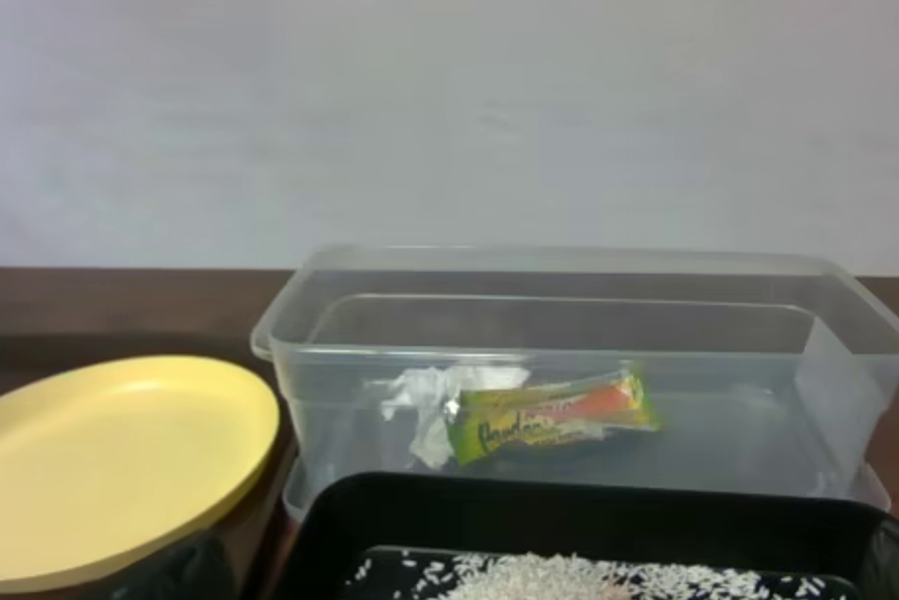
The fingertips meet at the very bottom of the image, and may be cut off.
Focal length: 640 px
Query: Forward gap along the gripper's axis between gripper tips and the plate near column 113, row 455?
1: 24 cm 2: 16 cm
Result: 1
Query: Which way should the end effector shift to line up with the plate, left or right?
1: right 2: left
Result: 2
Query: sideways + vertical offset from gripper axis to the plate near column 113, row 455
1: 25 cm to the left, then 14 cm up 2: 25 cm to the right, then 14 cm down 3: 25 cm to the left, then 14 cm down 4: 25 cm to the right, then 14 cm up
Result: 3
